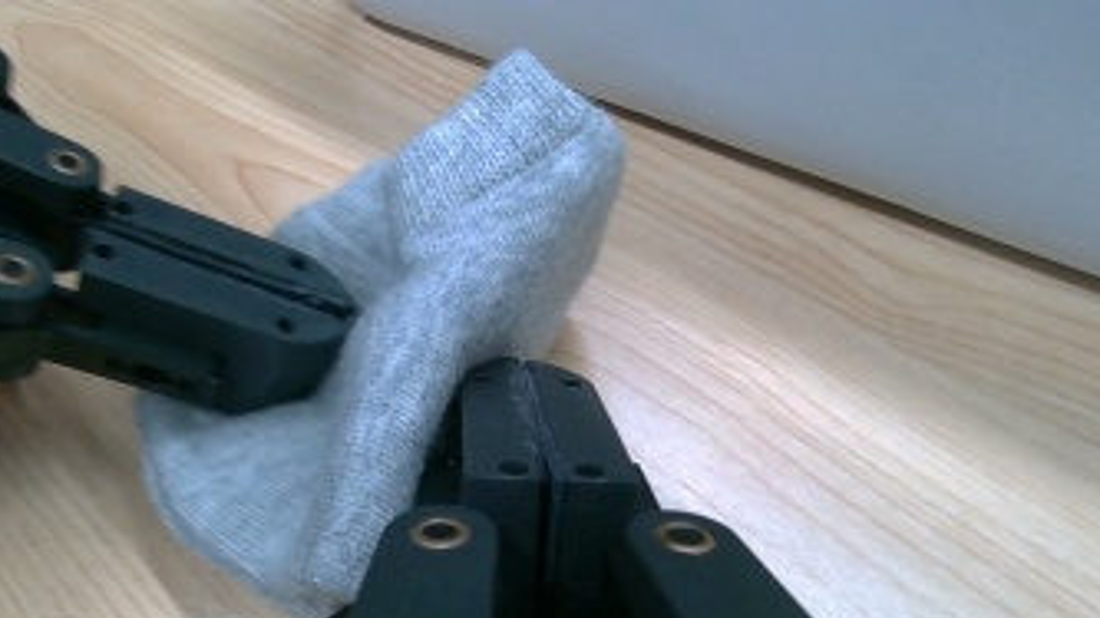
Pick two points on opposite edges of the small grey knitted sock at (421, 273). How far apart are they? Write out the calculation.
True span ≈ 7.6 cm
Edges: (204, 553), (563, 91)
Span in the image = sqrt((563 - 204)^2 + (553 - 91)^2) = 585 px
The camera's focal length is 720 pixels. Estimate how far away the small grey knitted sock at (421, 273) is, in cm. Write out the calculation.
Depth = focal length * true span / span in the image = 720 * 7.6 / 585 = 9.4 cm
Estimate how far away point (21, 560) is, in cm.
12.7
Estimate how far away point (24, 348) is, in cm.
10.0
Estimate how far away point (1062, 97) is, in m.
0.114
